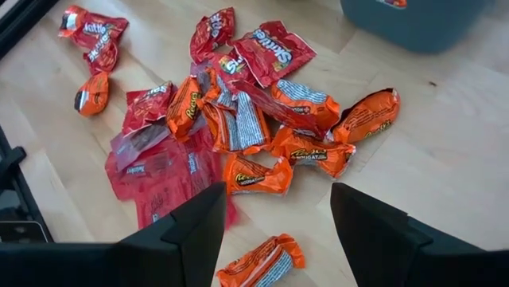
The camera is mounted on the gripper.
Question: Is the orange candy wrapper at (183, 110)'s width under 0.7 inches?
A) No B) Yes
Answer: A) No

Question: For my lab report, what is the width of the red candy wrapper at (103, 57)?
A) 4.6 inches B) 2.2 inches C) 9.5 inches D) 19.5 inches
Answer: B) 2.2 inches

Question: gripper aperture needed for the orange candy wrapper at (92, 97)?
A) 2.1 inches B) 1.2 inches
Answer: A) 2.1 inches

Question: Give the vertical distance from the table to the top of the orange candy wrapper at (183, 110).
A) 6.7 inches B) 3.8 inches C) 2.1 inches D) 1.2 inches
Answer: D) 1.2 inches

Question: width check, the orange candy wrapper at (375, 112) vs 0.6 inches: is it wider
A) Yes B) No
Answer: A) Yes

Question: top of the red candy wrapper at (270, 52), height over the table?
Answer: 0.9 inches

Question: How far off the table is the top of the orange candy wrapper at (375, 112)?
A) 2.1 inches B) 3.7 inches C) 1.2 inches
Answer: C) 1.2 inches

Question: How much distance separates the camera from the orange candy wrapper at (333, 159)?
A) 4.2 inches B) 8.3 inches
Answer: B) 8.3 inches

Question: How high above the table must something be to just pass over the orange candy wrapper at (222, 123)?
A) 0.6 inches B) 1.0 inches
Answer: B) 1.0 inches

